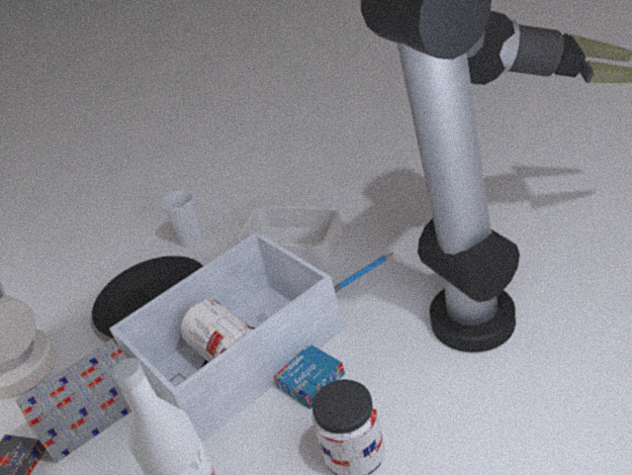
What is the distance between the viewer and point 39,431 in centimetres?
100.7

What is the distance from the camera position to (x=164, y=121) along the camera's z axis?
193.4 cm

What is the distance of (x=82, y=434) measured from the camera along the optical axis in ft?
3.475

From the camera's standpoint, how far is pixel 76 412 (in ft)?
3.397

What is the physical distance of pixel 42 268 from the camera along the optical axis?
1.470m

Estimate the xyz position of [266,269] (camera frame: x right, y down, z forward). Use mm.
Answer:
(-91, 59, 1258)

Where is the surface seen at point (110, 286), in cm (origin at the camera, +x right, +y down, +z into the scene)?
(-40.3, 9.6, 134.2)

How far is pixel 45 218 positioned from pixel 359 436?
3.538ft

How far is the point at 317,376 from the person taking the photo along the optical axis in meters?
1.048

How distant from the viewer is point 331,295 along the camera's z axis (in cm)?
110.2

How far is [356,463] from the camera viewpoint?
0.906m

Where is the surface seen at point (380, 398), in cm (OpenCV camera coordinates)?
(9.6, 24.0, 103.0)

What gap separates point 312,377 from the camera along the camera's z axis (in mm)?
1049

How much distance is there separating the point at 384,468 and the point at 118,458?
0.403 meters

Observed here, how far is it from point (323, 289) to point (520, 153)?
24.72 inches
